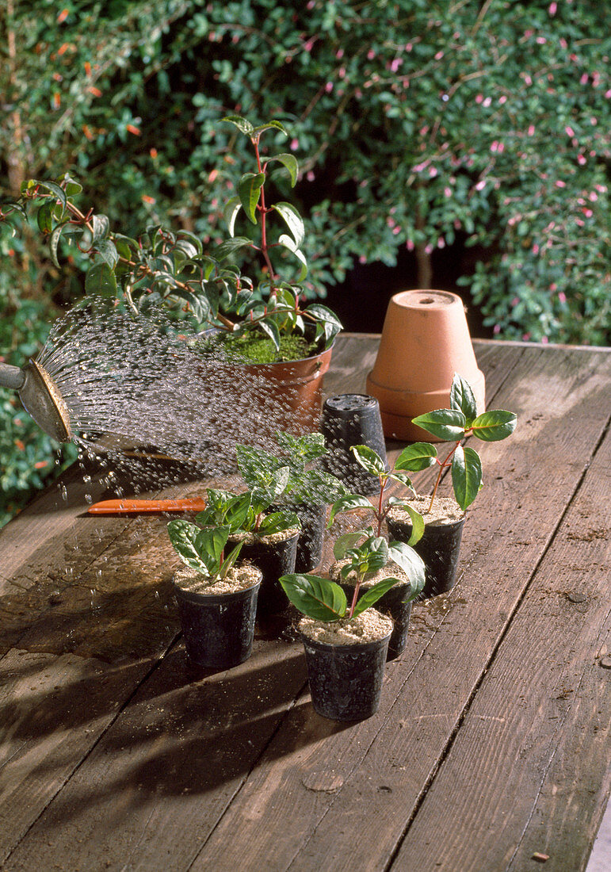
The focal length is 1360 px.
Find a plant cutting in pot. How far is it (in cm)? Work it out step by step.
Location: (461, 480)
Edge pixels: (422, 595), (468, 384)
Size in pixels = √((468 − 422)² + (595 − 384)²) = 216 px
Actual size ≈ 18.3 cm
Distance = focal length × actual size ÷ size in pixels = 1360 × 18.3 ÷ 216 = 115.2 cm
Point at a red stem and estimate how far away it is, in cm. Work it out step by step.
Location: (263, 218)
Edge pixels: (256, 138), (270, 293)
Size in pixels = √((270 − 256)² + (293 − 138)²) = 156 px
Actual size ≈ 16.2 cm
Distance = focal length × actual size ÷ size in pixels = 1360 × 16.2 ÷ 156 = 141.2 cm
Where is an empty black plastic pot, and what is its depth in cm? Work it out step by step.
Location: (349, 433)
Edge pixels: (348, 393), (358, 493)
Size in pixels = √((358 − 348)² + (493 − 393)²) = 100 px
Actual size ≈ 9.9 cm
Distance = focal length × actual size ÷ size in pixels = 1360 × 9.9 ÷ 100 = 134.6 cm
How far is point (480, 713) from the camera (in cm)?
106.6
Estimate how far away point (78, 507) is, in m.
1.364
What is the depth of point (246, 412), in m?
1.389
